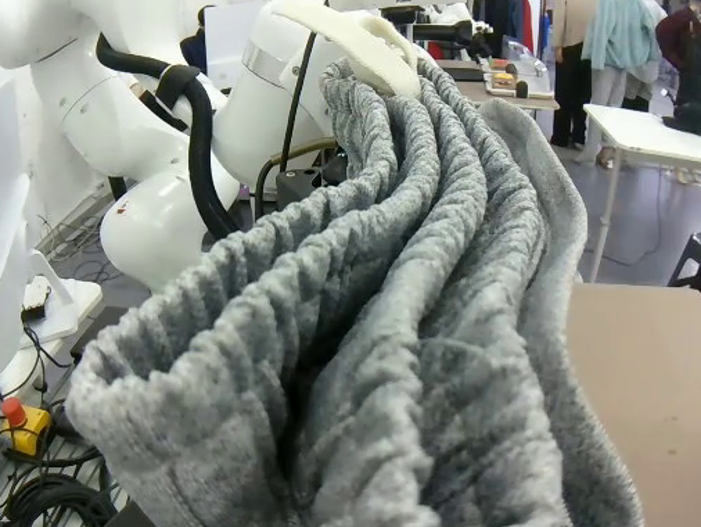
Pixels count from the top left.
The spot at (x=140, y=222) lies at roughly 0.544 meters from the camera.
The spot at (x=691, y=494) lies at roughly 0.430 meters from the camera.
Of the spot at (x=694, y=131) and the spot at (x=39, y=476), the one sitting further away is the spot at (x=694, y=131).
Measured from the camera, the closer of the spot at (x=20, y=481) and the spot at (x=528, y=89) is the spot at (x=20, y=481).
